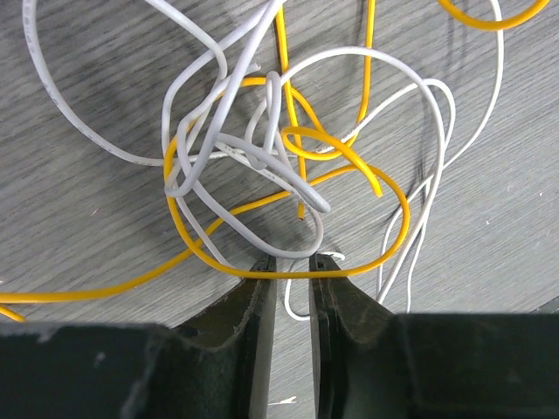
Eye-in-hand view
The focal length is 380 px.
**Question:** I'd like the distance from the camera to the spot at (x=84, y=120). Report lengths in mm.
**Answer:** Around 96 millimetres.

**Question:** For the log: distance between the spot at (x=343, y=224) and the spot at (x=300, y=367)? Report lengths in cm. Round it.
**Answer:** Around 11 centimetres.

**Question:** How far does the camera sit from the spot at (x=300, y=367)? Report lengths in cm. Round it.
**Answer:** Around 22 centimetres.

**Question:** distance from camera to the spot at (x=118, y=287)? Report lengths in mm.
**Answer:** Around 134 millimetres.

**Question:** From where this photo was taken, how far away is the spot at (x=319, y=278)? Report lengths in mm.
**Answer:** Around 109 millimetres.

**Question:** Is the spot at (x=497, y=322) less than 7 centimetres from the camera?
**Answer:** Yes.

